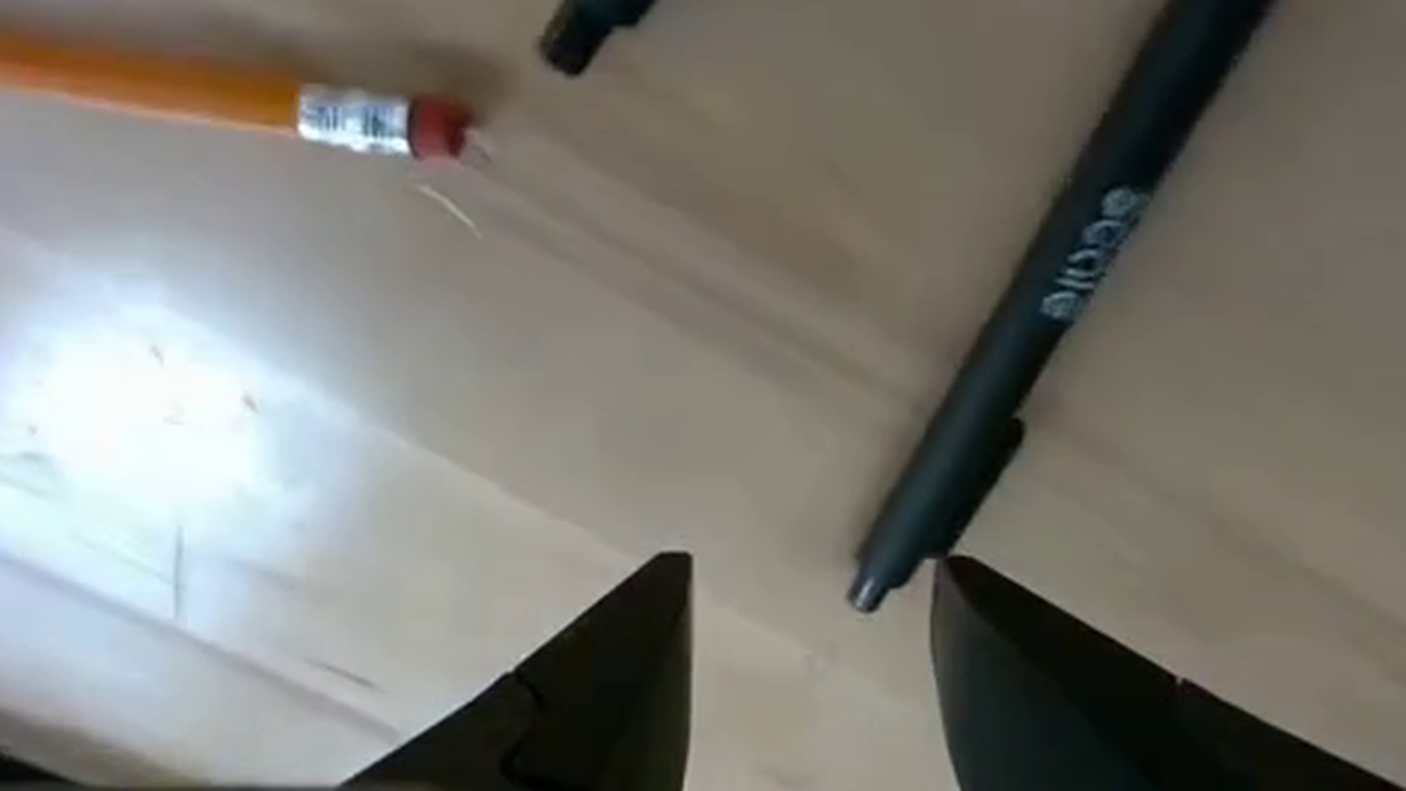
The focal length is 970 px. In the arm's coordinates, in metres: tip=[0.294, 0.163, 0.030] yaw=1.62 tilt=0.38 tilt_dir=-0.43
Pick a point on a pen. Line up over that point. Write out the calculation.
Pen: pixel (1089, 233)
Going straight down, the gripper lands at: (865, 374)
Error right in the image ≈ 0.026 m
Error up in the image ≈ 0.028 m
Image right, in the arm's axes = (cos(yaw), sin(yaw)) = (cos(1.62), sin(1.62)) = (-0.049, 0.999)
Image up, in the arm's axes = (-sin(yaw), cos(yaw)) = (-0.999, -0.049)
Move = error right × image right + error up × image up = 0.026 × (-0.049, 0.999) + 0.028 × (-0.999, -0.049) = (-0.029, 0.025) m
Target = tip + move = (0.294, 0.163) + (-0.029, 0.025) = (0.265, 0.188) m
Distance to move = √((-0.029)² + 0.025²) = 0.038 m
Lined up before the move (within 0.02 m)? 0.038 ≥ 0.02, so no
